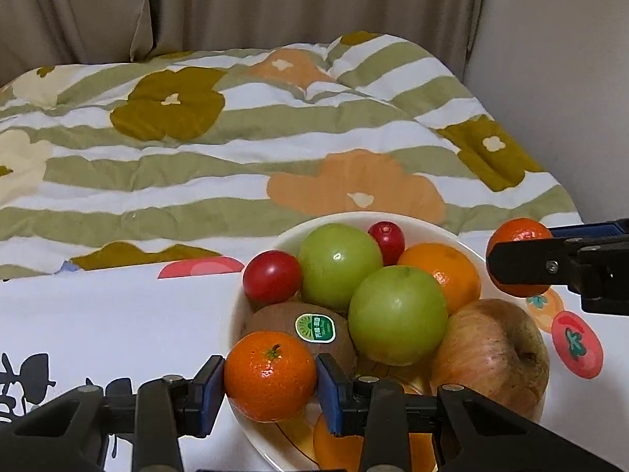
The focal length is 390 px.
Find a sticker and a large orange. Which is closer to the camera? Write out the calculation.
Sticker: pixel (312, 327), depth ≈ 19.6 cm
Large orange: pixel (270, 376), depth ≈ 13.1 cm
Compare the depths: 13.1 < 19.6
Closer: large orange
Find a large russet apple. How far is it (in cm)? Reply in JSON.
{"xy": [493, 350], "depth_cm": 16.0}
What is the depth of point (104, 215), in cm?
59.3
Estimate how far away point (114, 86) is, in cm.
82.3
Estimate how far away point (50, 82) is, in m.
0.865
